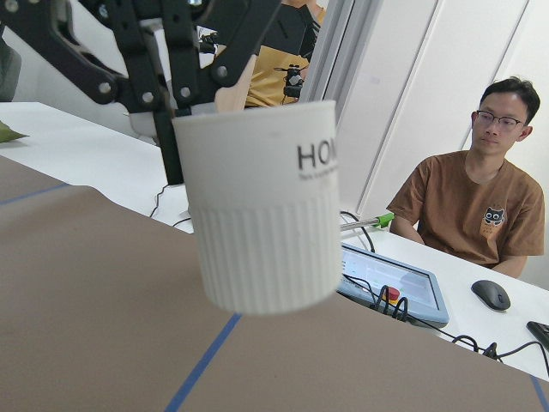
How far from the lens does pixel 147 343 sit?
1.357 feet

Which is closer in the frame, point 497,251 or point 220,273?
point 220,273

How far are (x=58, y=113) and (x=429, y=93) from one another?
1.86 metres

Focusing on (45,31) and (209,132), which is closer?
(209,132)

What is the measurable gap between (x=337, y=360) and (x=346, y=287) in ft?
1.09

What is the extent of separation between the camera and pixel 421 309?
795mm

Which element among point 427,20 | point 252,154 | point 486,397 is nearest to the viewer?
point 252,154

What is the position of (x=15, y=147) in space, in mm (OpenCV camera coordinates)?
(-695, -153, 1055)

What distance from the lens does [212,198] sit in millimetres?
214

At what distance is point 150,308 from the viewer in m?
0.47

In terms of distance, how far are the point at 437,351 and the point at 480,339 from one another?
344 millimetres

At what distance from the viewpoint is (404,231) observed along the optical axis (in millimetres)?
1505

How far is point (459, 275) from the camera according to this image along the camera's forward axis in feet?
3.61

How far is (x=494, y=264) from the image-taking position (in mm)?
1451

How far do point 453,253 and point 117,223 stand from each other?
126.1cm

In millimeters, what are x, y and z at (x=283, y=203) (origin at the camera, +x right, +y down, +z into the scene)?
(4, 0, 210)

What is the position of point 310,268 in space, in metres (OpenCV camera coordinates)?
(0.020, 0.037, 0.228)

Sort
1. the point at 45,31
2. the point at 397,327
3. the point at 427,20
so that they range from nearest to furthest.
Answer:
the point at 45,31 → the point at 397,327 → the point at 427,20

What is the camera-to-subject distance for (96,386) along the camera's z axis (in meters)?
0.35

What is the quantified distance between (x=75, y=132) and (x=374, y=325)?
1171 millimetres

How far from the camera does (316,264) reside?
230 millimetres

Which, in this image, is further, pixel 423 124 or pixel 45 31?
pixel 423 124

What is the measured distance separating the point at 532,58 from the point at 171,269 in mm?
2292
